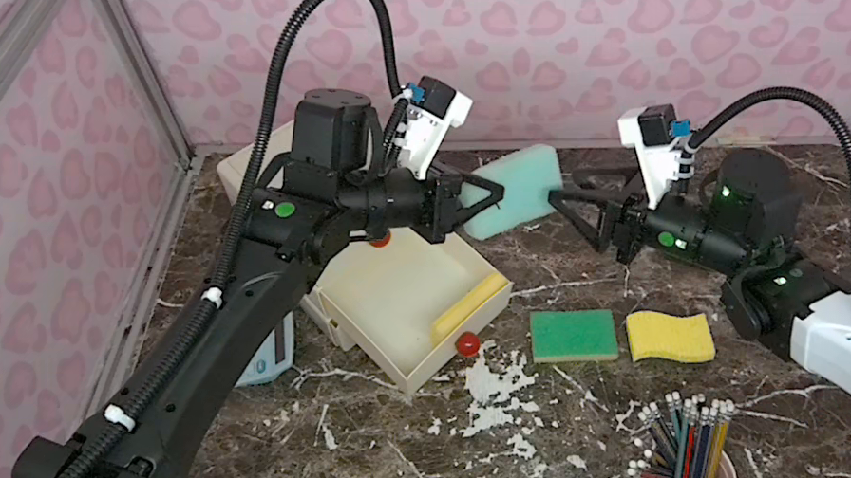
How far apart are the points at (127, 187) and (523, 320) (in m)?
0.66
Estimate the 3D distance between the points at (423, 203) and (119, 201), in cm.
67.3
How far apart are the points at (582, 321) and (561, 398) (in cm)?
11.8
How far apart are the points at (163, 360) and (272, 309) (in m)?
0.08
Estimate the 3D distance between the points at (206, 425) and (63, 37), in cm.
71.1
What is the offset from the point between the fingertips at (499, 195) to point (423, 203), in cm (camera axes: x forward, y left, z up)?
-7.3, 7.2, -0.8
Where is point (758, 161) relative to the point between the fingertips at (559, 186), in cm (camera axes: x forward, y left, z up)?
-12.7, -15.9, 1.8
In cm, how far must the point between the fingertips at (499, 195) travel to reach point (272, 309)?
28.6
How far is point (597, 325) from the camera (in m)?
0.99
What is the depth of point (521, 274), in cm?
107.1
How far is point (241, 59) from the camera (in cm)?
114.2
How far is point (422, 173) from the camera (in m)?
0.66
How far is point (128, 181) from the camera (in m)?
1.13
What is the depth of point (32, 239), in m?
0.89
